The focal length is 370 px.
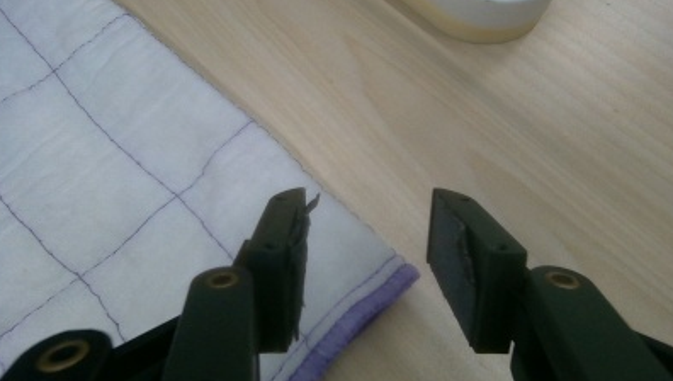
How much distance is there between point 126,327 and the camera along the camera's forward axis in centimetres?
13.5

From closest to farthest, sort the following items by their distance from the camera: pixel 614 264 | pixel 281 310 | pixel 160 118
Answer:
pixel 281 310
pixel 614 264
pixel 160 118

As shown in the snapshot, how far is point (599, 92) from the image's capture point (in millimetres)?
169

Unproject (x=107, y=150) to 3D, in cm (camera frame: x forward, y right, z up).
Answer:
(16.2, -10.1, 1.8)

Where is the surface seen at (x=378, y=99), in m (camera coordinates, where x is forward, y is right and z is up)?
(0.171, 0.019, 0.042)

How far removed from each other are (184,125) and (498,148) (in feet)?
0.459

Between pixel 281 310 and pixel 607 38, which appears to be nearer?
pixel 281 310

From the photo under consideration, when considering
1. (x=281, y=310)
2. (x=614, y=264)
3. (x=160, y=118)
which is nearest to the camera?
(x=281, y=310)

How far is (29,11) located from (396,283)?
234 mm

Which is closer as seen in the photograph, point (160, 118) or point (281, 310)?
point (281, 310)

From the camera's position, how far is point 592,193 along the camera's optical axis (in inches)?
5.95

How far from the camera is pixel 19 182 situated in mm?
158

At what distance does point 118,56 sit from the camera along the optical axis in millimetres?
183

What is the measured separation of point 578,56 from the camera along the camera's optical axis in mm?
177

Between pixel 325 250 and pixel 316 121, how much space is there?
59mm

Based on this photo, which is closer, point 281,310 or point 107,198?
point 281,310

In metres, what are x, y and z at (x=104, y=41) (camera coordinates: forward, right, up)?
(0.187, -0.119, 0.076)

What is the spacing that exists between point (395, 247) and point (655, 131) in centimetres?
12.7

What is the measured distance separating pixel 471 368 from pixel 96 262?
0.482 feet

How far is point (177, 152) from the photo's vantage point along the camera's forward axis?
0.162 meters

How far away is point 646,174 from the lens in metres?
0.154

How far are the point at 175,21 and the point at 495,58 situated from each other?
0.533 ft

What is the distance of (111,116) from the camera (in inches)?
6.68
